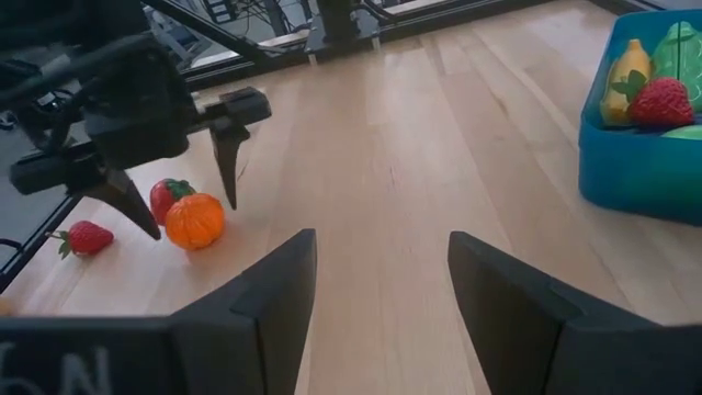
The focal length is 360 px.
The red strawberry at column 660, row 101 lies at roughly 241mm from the camera.
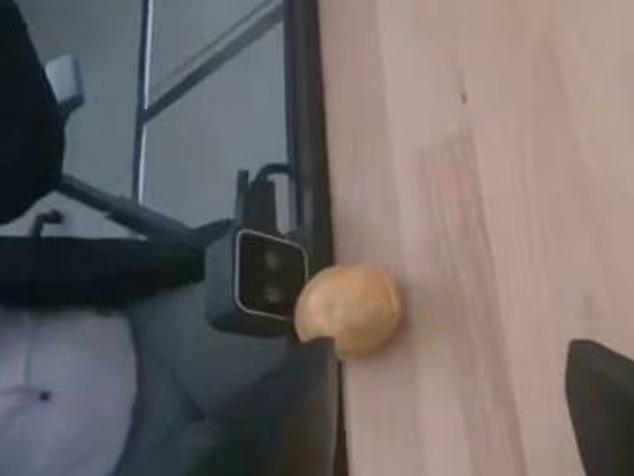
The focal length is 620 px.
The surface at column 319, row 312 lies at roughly 284mm from the camera.
